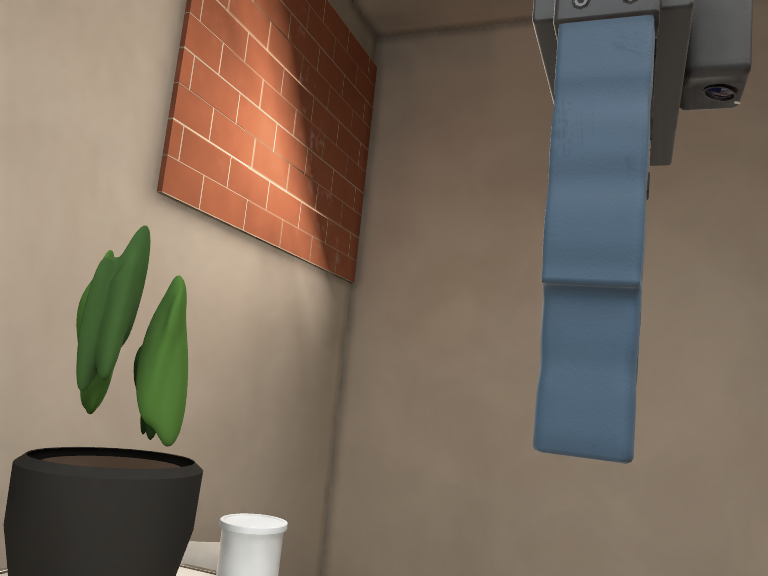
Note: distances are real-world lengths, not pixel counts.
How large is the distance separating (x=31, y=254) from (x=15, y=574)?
65.1 centimetres

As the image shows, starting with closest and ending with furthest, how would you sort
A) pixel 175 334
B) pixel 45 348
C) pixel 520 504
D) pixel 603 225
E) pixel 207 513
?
pixel 603 225, pixel 175 334, pixel 45 348, pixel 207 513, pixel 520 504

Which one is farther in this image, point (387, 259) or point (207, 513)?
point (387, 259)

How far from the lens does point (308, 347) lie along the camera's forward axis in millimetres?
2235

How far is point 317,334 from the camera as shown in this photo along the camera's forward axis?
229.5 centimetres

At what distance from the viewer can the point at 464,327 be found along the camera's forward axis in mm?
2351

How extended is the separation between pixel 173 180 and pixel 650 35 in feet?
4.900

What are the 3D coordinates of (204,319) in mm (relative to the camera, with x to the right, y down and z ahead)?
(-463, 81, 1697)

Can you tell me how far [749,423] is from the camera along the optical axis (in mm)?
1984

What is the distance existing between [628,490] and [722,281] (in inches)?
28.50

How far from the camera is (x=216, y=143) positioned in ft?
5.561

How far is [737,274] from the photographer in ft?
6.790

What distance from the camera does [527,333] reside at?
2268 millimetres

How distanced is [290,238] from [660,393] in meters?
1.270

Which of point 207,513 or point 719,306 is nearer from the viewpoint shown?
point 207,513

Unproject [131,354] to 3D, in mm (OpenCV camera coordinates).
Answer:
(-560, 147, 1457)

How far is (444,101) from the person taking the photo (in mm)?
2542

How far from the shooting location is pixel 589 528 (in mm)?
2088

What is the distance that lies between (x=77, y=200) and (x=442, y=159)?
1490mm

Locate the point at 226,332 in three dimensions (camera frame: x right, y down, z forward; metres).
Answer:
(-0.429, 0.121, 1.789)

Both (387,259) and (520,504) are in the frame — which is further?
(387,259)

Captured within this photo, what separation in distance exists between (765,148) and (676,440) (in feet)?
3.200

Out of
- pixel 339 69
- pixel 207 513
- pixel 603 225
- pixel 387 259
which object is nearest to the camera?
pixel 603 225
